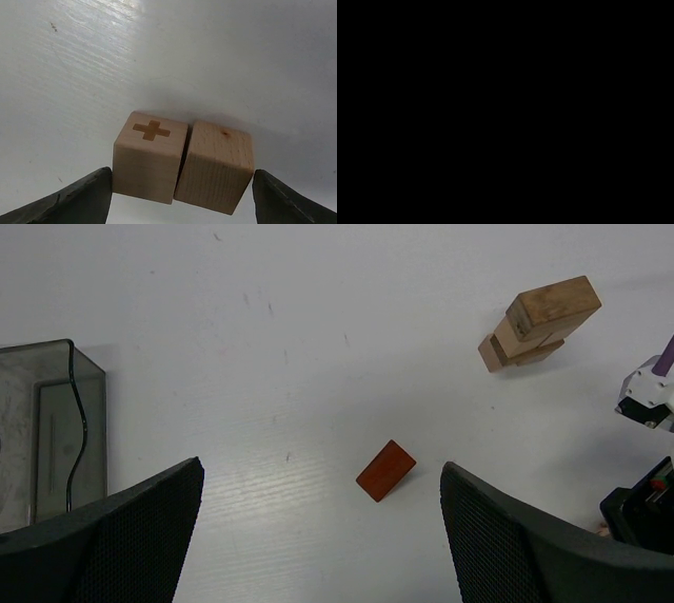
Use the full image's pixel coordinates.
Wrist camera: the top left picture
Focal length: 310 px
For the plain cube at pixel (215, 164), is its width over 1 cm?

Yep.

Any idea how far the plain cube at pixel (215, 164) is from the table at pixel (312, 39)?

6.6 cm.

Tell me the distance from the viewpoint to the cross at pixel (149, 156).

13.1 cm.

